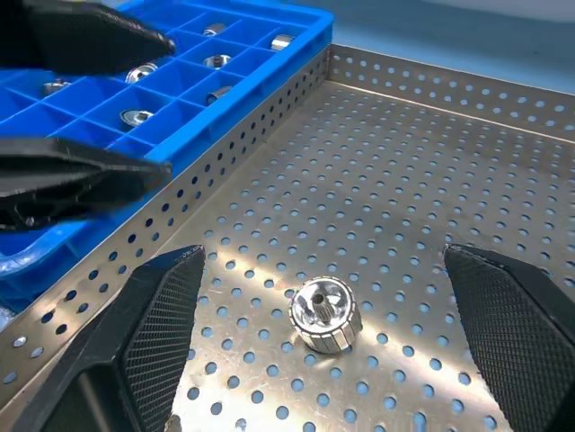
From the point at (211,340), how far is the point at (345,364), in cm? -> about 8.5 cm
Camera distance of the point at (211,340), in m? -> about 0.227 m
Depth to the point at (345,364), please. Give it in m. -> about 0.216 m
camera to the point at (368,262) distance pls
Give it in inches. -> about 10.4 in
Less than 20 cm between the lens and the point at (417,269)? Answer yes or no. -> no
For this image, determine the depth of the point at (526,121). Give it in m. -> about 0.361 m
